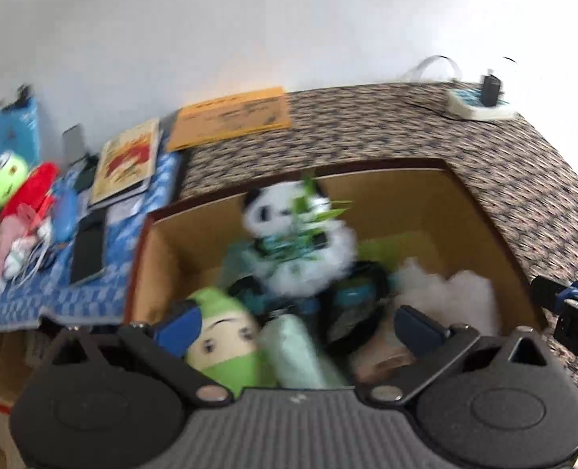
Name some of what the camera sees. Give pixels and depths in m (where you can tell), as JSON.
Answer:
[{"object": "book", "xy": [128, 161], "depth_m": 0.509}, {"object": "mint cushion", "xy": [295, 353], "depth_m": 0.204}, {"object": "green frog", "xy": [6, 177]}, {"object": "green-hooded doll", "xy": [224, 341], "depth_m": 0.218}, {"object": "open cardboard box", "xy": [487, 225], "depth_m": 0.221}, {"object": "phone", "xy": [88, 249], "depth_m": 0.410}]

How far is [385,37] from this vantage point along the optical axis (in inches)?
21.51

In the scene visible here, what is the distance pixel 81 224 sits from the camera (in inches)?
17.85

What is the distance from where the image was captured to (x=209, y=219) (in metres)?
0.293

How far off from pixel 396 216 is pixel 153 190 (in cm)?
40.0

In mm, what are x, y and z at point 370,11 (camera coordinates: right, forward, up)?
(172, 497, 489)

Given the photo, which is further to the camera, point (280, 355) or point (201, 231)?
point (201, 231)

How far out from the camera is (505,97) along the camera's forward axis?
0.499 meters

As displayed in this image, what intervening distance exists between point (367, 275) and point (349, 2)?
0.580 metres

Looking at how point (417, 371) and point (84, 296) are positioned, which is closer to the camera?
point (417, 371)

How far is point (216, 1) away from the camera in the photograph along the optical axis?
1.498 feet

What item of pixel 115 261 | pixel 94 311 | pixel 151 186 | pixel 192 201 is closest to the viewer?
pixel 192 201

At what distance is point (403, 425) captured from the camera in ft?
0.157

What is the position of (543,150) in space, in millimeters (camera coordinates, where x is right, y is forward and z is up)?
(522, 428, 175)

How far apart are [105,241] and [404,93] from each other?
0.673 m

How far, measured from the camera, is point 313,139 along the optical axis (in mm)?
500

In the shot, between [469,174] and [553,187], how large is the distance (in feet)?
0.603

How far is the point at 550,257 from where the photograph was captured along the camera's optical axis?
0.290m
